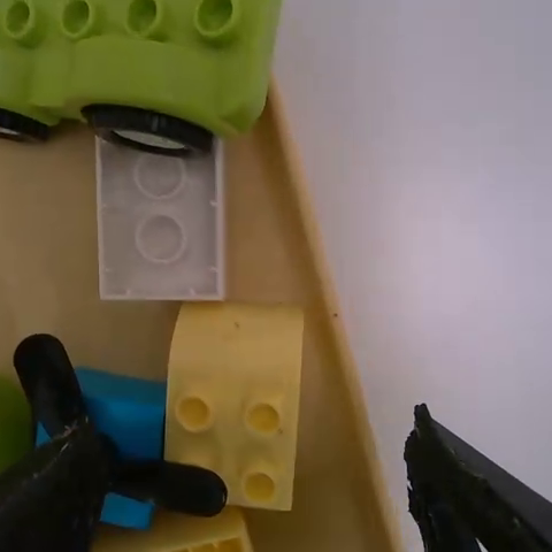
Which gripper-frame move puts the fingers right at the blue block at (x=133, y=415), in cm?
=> Left 2.6 centimeters, up 0.1 centimeters and forward 0.7 centimeters.
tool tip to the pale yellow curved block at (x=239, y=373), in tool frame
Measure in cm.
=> Left 0.3 centimeters, up 0.7 centimeters and forward 1.5 centimeters.
